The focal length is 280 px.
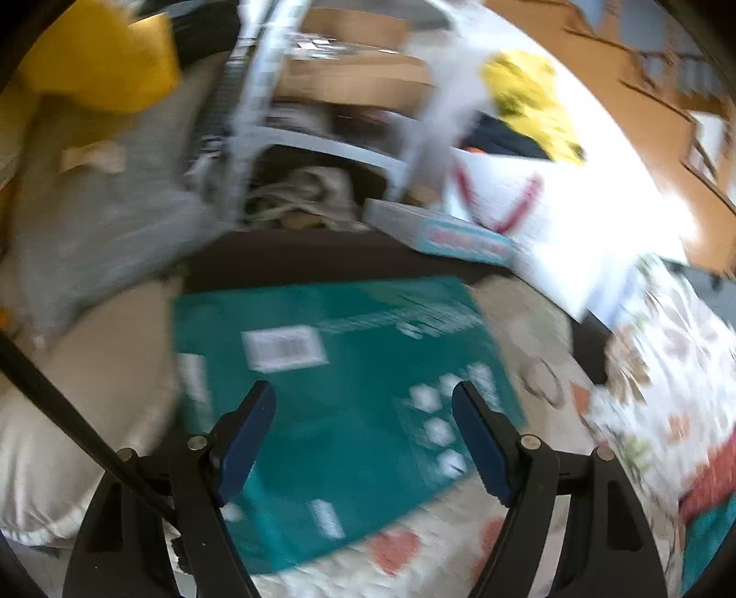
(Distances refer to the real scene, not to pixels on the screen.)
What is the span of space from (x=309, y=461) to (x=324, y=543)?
0.063m

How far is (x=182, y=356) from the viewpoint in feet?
0.539

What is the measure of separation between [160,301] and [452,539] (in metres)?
0.324

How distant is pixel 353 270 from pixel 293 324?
0.129 m

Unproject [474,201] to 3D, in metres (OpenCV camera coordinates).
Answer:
(0.212, -0.203, 0.485)

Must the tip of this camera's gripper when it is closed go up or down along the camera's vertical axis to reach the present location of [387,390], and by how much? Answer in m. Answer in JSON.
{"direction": "down", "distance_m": 0.033}

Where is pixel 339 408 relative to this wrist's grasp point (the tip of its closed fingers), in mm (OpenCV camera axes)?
(-18, 40, 70)

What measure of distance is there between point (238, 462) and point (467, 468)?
0.222 meters

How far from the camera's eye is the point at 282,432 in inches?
6.82

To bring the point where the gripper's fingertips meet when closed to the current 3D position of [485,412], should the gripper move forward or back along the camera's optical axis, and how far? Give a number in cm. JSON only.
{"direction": "back", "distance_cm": 4.5}

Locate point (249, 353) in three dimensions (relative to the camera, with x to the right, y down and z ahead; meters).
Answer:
(-0.084, 0.034, 0.193)

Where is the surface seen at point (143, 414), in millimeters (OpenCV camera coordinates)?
(-136, 66, 126)

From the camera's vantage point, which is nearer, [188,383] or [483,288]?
[188,383]

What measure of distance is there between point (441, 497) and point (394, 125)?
74.9cm

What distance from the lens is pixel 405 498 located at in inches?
7.20

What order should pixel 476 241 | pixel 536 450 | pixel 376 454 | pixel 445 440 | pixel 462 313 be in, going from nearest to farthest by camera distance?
pixel 536 450 < pixel 376 454 < pixel 445 440 < pixel 462 313 < pixel 476 241

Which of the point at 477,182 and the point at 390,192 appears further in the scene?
the point at 390,192

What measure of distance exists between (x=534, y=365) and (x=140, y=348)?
54.8 centimetres

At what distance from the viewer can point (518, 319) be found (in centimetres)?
49.5

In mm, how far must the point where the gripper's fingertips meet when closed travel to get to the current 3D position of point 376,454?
98

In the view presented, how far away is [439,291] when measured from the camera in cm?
32.8

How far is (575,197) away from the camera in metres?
0.400

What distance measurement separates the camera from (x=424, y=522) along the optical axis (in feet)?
0.627

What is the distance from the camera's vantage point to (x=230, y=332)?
19.5 centimetres

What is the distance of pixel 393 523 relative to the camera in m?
0.170

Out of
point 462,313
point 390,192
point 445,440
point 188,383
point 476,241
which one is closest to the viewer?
point 188,383

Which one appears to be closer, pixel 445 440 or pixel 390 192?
pixel 445 440
